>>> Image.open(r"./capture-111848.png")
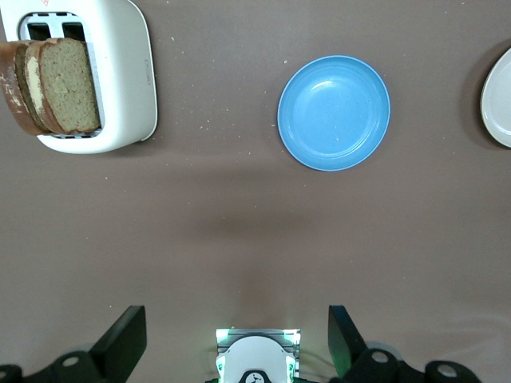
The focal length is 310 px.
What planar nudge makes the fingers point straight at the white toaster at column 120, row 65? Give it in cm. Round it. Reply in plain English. Correction is 17 cm to the left and 21 cm up.
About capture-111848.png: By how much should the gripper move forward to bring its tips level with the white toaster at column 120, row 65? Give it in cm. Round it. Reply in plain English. Close to 26 cm.
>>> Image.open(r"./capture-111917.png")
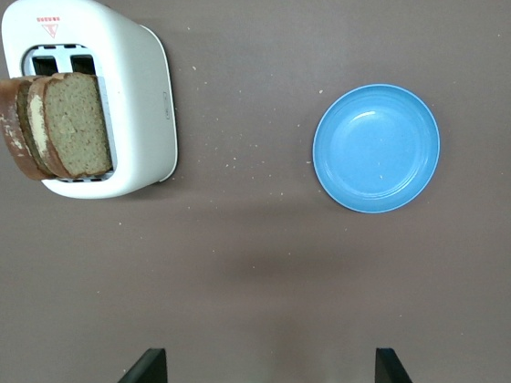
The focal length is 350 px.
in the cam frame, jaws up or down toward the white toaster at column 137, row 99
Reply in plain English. Up, in the image.
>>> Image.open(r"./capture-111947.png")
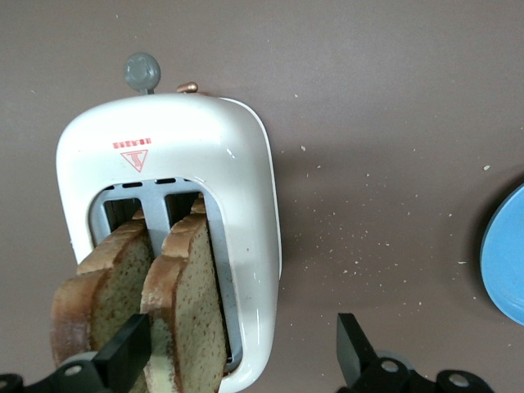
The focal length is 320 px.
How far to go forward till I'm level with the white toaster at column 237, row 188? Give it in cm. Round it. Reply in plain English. 4 cm or so.
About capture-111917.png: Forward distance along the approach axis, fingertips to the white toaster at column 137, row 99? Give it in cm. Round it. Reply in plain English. It's 27 cm.
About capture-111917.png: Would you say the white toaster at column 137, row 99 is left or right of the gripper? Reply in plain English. Looks like left.
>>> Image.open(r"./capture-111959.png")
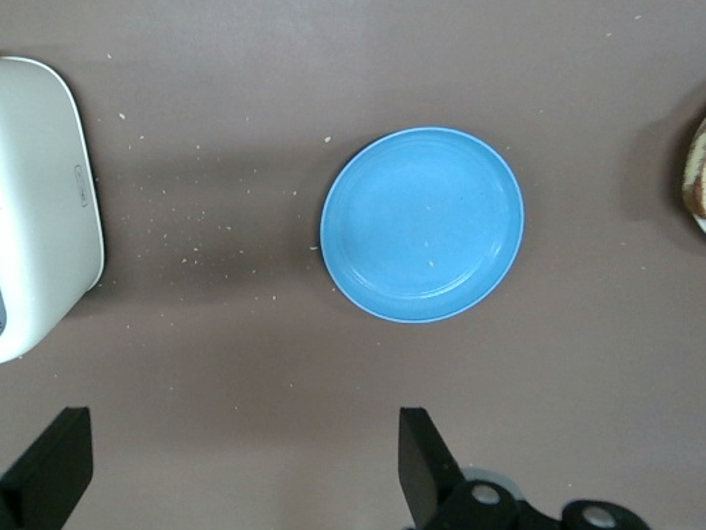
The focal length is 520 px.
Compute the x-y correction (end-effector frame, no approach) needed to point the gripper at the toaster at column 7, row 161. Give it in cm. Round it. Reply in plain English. Adjust 18 cm to the left and 9 cm up.
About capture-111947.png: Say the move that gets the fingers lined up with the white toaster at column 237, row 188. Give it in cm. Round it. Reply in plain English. You'd go 1 cm to the left and 7 cm up.
